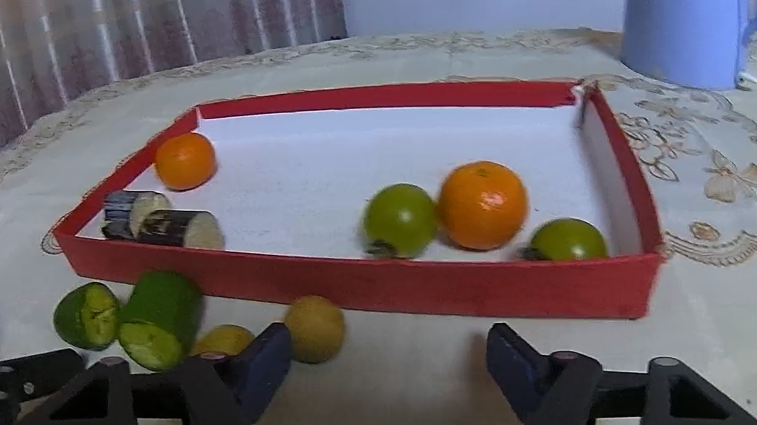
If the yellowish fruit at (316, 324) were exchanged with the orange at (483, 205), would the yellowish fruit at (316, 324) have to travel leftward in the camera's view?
no
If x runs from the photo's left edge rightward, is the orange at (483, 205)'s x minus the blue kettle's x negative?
yes
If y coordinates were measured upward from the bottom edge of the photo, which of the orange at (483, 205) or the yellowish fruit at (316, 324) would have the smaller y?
the yellowish fruit
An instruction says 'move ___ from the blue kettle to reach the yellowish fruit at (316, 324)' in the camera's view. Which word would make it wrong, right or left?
right
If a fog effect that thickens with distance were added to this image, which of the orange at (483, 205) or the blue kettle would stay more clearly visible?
the orange
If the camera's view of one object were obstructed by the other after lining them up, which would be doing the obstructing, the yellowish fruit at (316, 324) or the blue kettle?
the yellowish fruit
